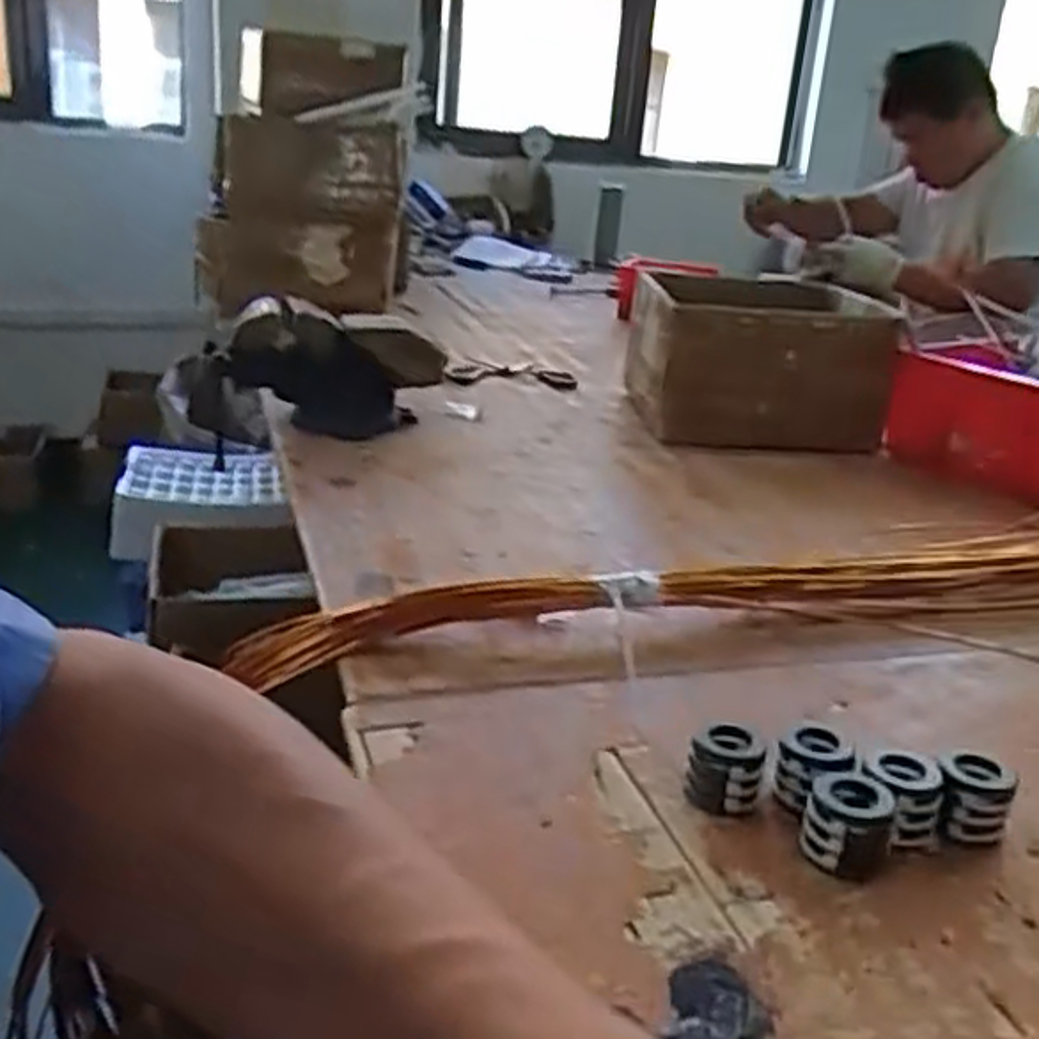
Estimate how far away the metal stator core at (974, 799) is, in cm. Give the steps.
Opposite edges: (977, 753), (977, 847)
Real span ≈ 5.8 cm
Apparent span = 847 - 753 = 94 px
Focal length ≈ 1100 px
Distance from the camera = focal length × real span / apparent span = 1100 × 5.8 / 94 = 67.9 cm
